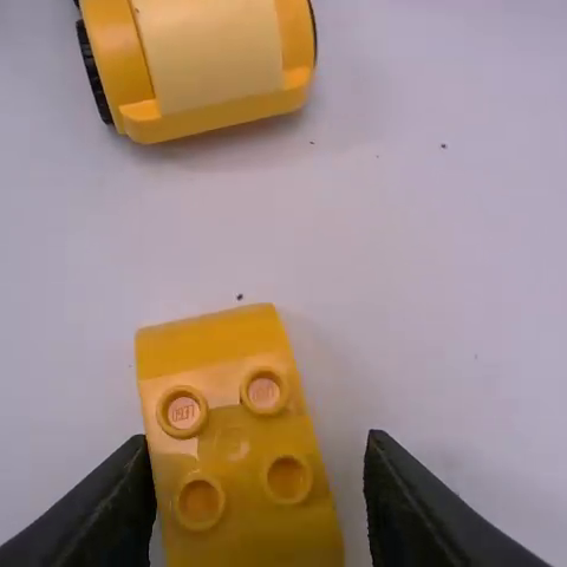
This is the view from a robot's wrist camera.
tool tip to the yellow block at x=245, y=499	14mm
